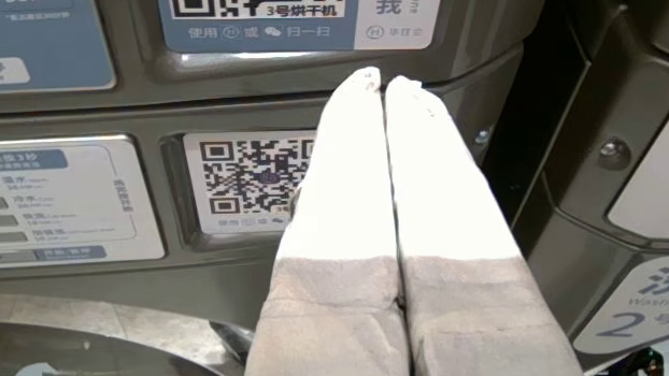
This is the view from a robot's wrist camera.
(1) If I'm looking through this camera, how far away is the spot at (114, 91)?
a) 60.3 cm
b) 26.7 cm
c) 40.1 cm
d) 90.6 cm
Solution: b
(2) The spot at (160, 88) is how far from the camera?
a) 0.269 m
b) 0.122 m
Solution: a
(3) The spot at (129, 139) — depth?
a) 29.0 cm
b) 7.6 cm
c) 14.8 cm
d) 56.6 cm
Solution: a
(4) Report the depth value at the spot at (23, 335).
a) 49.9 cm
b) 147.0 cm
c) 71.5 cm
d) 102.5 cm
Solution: a
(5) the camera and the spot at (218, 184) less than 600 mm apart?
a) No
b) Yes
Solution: b
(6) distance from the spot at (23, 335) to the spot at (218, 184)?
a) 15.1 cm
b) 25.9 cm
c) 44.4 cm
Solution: b
